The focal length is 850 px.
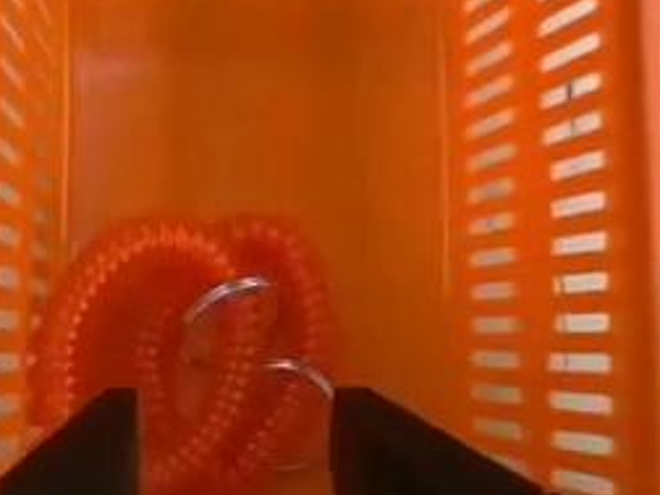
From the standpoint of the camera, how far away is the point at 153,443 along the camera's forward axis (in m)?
0.16

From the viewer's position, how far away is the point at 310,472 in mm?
179

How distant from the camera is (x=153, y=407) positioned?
16.2 cm

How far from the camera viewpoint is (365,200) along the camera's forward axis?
0.616 ft

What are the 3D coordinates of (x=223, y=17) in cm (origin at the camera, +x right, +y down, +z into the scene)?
(-2.3, -4.9, 18.2)

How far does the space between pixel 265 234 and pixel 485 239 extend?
47mm

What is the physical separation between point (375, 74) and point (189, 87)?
0.04 meters

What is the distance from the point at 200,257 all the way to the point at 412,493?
0.09 meters

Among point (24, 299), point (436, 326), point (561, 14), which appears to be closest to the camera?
point (24, 299)

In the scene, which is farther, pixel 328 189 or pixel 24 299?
pixel 328 189

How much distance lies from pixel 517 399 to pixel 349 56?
0.258 feet

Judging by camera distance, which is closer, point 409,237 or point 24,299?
point 24,299

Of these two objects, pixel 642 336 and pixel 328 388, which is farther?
pixel 328 388

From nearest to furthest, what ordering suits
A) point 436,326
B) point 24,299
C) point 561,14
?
point 24,299, point 561,14, point 436,326

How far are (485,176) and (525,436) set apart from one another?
0.05 meters

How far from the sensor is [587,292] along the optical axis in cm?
16.1

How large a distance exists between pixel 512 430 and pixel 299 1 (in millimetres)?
98

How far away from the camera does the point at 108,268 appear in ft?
0.51

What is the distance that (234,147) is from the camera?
181mm

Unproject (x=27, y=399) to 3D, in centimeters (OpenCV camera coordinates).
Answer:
(-5.3, 2.7, 14.3)

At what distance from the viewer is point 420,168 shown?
0.19 meters

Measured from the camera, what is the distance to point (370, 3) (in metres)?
0.19

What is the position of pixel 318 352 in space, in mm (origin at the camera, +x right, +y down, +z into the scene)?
(-3, 21, 175)
